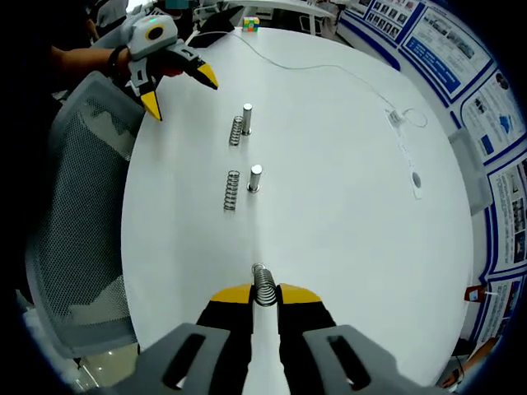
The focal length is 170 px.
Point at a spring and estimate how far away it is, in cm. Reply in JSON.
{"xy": [233, 176], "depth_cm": 23.3}
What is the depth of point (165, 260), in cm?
19.3
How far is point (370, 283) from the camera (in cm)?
22.1
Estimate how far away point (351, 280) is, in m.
0.219
